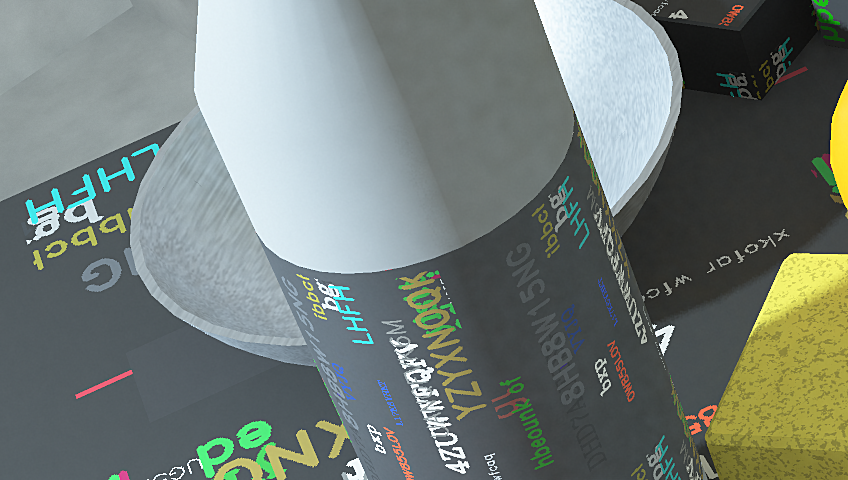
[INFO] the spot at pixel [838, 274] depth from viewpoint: 79 centimeters
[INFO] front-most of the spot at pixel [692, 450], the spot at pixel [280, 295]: the spot at pixel [692, 450]
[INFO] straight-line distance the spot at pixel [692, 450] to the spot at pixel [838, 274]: 9 centimeters
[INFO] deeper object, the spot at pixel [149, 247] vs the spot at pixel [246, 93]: the spot at pixel [149, 247]
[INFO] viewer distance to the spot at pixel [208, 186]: 91 centimeters
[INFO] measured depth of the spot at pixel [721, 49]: 90 centimeters
